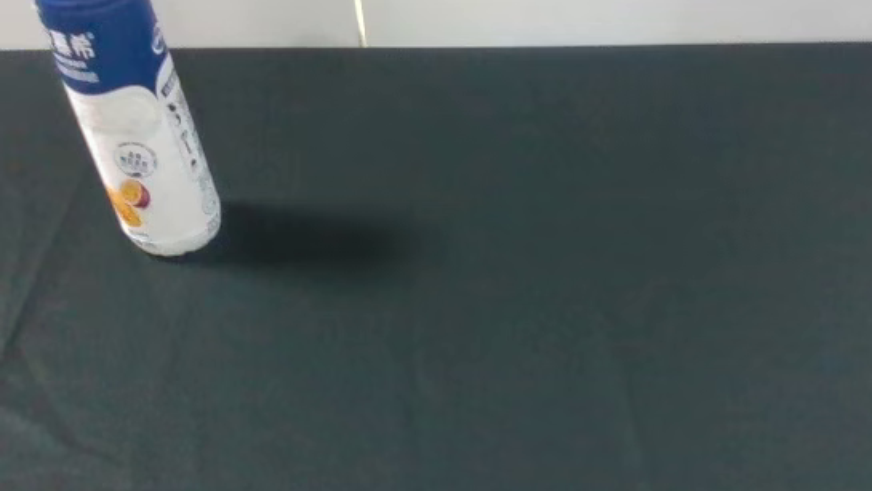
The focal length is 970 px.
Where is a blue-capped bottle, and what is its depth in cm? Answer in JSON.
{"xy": [127, 123], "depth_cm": 44.6}
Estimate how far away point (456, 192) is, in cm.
55.3
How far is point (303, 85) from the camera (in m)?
0.62
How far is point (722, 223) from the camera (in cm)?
54.0
